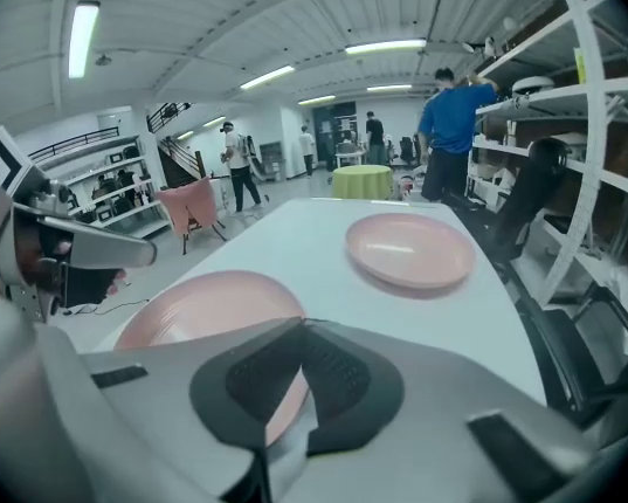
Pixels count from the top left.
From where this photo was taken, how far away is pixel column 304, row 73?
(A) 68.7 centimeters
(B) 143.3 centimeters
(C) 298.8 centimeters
C
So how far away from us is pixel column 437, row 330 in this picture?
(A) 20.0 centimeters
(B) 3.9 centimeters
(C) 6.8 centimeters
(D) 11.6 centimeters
A
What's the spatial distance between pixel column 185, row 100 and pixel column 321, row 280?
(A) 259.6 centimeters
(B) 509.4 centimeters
B
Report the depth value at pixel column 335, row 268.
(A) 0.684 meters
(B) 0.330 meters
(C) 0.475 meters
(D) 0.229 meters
B
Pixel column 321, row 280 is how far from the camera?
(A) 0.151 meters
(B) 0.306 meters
B
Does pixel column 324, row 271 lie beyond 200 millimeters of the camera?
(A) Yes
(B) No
A
